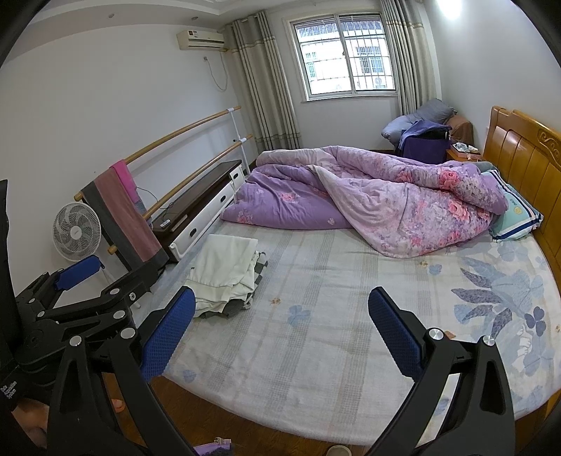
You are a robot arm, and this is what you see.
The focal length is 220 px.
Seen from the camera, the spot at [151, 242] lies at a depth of 1.48 meters.
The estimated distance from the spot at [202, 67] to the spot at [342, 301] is 3.12 meters.
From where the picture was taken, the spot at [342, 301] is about 0.73 meters away.
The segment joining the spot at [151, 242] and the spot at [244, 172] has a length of 1.70 meters.
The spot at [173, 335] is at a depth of 0.11 meters.
